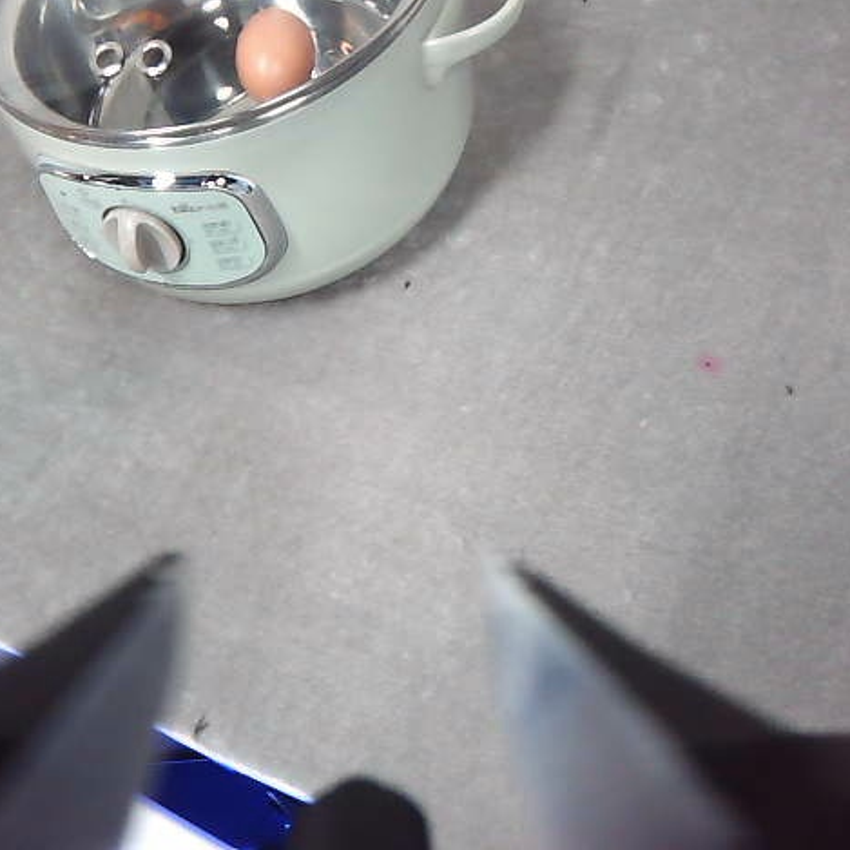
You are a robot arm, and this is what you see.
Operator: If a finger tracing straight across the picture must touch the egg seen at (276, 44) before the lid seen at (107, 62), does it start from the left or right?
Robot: right
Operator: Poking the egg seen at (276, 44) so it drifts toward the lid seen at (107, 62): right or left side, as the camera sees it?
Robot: right
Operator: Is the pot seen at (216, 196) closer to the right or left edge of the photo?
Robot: left
